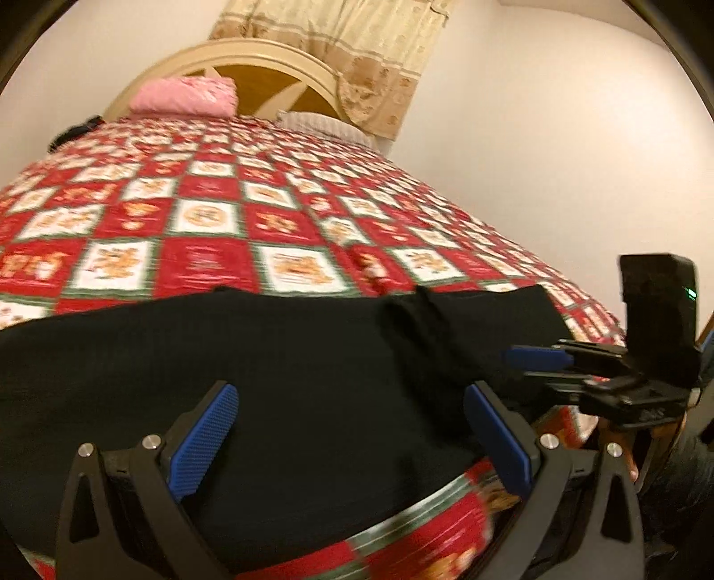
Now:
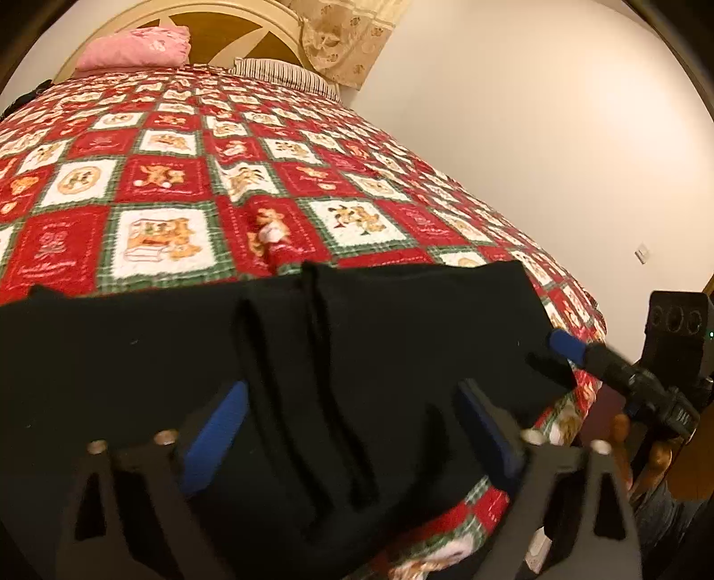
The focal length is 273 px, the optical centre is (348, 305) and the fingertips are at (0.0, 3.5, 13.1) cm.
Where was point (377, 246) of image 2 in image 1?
[446, 281]
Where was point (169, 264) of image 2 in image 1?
[315, 286]
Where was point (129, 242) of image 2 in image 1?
[276, 268]
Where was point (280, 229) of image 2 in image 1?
[382, 268]
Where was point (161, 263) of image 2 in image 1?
[308, 285]
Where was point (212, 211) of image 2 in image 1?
[330, 254]
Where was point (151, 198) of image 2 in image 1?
[279, 239]
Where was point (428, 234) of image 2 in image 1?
[476, 272]
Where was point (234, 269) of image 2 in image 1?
[362, 293]
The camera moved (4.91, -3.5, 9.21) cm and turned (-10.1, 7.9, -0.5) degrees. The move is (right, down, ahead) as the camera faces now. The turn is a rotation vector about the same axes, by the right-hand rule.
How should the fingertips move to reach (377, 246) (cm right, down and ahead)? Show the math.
In image 1: (446, 281)
Lens distortion: too large to triangulate
Depth by eye ≈ 22.4 cm
Right of the camera = (x − centre x) × depth ÷ focal length = (377 − 348) × 22.4 ÷ 273 = 2.4 cm
Down from the camera = (y − centre y) × depth ÷ focal length = (246 − 305) × 22.4 ÷ 273 = -4.8 cm
From the fingertips = (right, down, depth) − fingertips = (2.4, -4.8, 22.4) − (0.0, 3.5, 13.1) = (2.4, -8.3, 9.3) cm
Between the fingers? no
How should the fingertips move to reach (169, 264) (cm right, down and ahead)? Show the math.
In image 1: (315, 286)
Lens distortion: too large to triangulate
Depth by eye ≈ 14.7 cm
Right of the camera ≈ -11.5 cm
Down from the camera ≈ -2.6 cm
From the fingertips = (right, down, depth) − fingertips = (-11.5, -2.6, 14.7) − (0.0, 3.5, 13.1) = (-11.5, -6.1, 1.6) cm
Between the fingers? no
